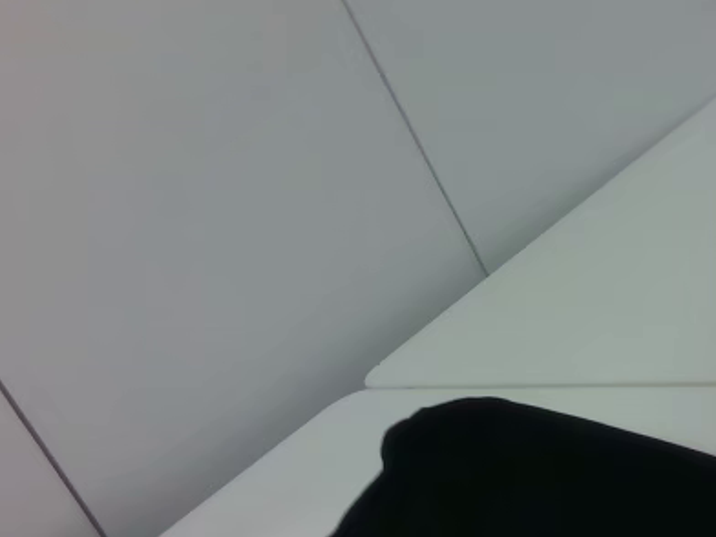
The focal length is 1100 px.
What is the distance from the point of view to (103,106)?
32.88 inches

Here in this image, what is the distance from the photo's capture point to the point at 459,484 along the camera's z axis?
0.56m

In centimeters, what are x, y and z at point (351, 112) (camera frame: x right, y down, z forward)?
(-0.5, -13.0, 92.8)

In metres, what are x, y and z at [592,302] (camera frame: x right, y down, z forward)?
(0.165, 0.024, 0.766)

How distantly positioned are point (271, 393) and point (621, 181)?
39.3 cm

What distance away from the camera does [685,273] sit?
0.72m

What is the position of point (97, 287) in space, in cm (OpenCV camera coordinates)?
(-18.9, 1.4, 83.2)

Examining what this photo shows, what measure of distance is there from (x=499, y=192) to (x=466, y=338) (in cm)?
20.5

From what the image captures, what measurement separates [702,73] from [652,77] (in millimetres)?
66

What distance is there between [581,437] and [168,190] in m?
0.42

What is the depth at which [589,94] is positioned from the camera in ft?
3.43

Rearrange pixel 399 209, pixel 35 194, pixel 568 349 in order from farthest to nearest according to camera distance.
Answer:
pixel 399 209, pixel 35 194, pixel 568 349

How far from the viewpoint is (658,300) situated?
70.5cm

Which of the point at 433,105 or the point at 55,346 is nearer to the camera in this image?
the point at 55,346

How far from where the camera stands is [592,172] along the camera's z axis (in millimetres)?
1048

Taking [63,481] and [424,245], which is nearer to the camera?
[63,481]

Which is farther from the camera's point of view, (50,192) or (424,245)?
(424,245)

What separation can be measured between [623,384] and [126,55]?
0.45 metres

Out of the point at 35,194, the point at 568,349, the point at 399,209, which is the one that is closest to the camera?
the point at 568,349

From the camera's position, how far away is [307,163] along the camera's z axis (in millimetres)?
909

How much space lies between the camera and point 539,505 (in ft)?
1.68

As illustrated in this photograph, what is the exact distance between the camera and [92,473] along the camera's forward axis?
82.7 centimetres

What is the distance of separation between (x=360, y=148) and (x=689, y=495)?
0.53 m
